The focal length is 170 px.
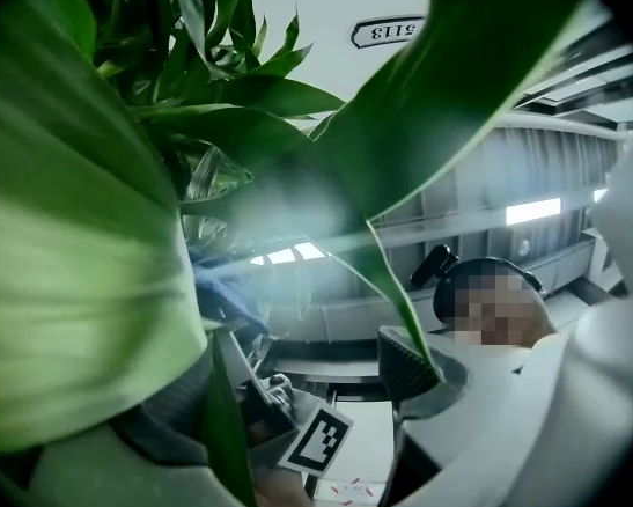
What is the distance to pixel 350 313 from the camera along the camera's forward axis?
206.6cm

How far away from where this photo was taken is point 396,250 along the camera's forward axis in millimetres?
2088

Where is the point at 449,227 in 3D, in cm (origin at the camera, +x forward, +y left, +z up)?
(181.0, -157.7, 28.9)

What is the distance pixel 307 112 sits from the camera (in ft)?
0.501

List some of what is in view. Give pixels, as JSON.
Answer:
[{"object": "narrow leaf", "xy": [394, 287]}]

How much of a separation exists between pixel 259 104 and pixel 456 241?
2.519m

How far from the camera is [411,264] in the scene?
2112mm

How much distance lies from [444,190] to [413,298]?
4.229 ft

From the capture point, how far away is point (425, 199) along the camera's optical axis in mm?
1818

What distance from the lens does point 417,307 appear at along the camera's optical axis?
186.4cm

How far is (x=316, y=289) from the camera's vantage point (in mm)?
2456

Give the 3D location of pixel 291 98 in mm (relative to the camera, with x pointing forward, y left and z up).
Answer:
(146, 24, 165)

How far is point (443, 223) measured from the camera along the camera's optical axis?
1810mm

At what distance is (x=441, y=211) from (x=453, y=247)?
19.36 inches
